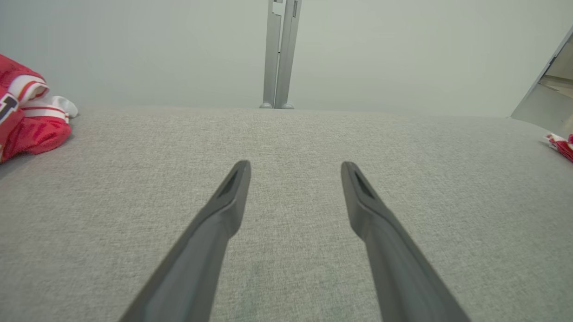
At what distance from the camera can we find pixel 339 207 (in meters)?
0.193

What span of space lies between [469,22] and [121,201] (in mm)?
906

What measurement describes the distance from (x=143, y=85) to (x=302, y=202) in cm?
57.3

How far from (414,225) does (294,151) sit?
133 mm

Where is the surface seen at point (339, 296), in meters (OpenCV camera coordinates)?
(0.033, 0.084, 0.140)

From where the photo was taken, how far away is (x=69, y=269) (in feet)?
0.434

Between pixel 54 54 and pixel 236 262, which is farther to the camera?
pixel 54 54

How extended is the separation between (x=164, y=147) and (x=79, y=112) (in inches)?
6.46

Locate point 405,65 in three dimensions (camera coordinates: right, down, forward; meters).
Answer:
(0.358, -0.288, 0.666)

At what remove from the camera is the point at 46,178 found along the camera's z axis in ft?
0.606

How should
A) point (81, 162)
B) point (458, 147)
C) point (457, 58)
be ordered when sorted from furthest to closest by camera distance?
point (457, 58), point (458, 147), point (81, 162)

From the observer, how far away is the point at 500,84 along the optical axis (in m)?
0.778

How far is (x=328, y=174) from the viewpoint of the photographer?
0.228 metres

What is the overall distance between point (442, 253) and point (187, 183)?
0.700 feet

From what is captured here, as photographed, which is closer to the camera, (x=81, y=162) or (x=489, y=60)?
(x=81, y=162)

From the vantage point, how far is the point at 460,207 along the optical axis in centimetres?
21.3

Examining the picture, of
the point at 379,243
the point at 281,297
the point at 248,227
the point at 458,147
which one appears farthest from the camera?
the point at 458,147

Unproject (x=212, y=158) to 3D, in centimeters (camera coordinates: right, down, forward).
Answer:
(-7.4, -0.3, 22.6)

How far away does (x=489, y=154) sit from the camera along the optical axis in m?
0.309

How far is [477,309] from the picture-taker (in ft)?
0.471

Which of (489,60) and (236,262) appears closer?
(236,262)

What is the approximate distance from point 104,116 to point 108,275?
23.0 cm

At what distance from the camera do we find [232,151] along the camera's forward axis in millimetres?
239
